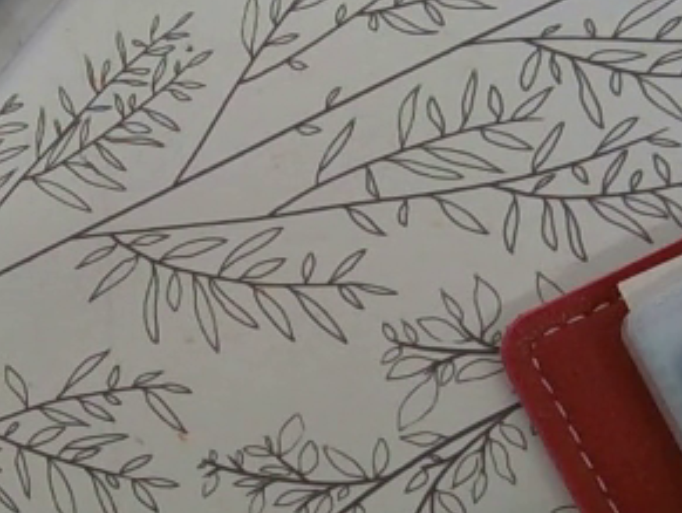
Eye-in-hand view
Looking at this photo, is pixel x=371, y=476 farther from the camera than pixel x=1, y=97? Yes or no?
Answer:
no
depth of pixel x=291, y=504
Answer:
approximately 11.1 centimeters
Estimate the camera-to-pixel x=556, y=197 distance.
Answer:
approximately 11.6 centimeters
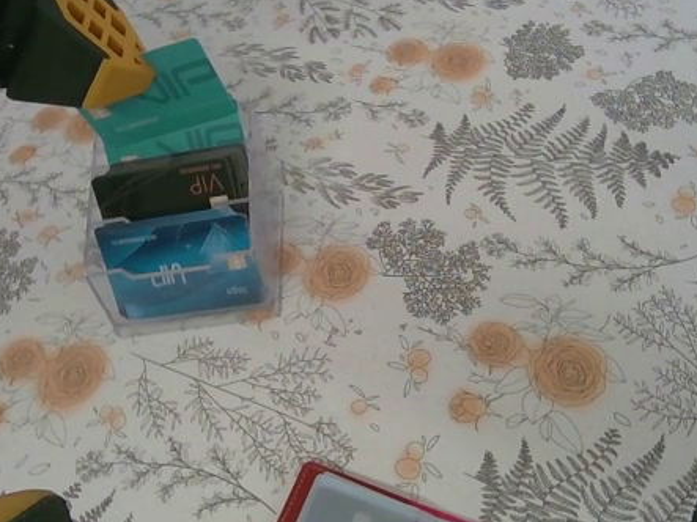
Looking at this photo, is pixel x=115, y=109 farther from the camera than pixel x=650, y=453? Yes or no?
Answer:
yes
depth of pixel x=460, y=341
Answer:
approximately 34.2 centimeters
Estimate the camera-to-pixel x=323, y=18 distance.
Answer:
approximately 52.3 centimeters
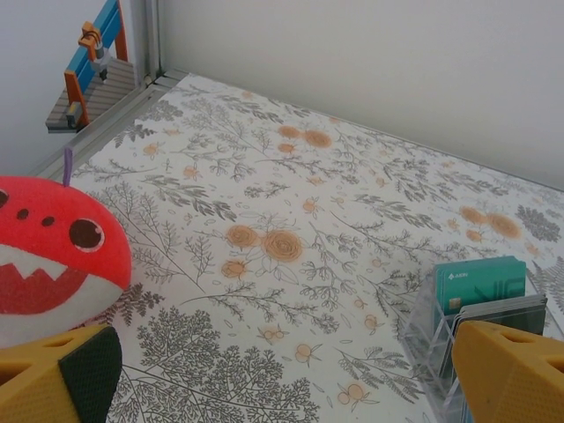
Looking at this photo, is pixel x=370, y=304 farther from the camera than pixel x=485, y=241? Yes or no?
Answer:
no
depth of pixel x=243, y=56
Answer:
approximately 57.6 centimeters
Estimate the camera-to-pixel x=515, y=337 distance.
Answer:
approximately 7.9 centimeters
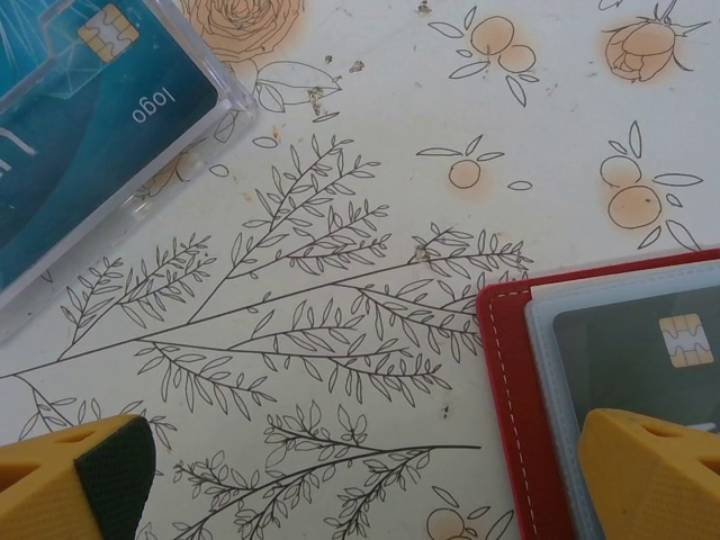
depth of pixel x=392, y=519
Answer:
approximately 10.6 centimeters
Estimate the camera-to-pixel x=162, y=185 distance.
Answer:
approximately 13.1 centimeters
